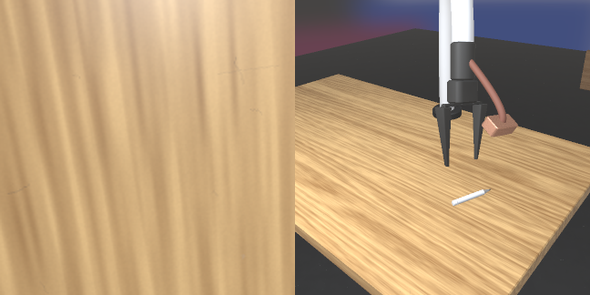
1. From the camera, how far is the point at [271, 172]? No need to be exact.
0.18 m
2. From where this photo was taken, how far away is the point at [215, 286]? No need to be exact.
0.19 m
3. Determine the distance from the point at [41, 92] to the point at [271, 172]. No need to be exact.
0.06 m
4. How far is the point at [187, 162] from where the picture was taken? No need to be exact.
0.17 m
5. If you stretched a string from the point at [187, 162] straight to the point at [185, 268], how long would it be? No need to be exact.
0.03 m
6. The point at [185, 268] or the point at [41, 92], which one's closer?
the point at [41, 92]
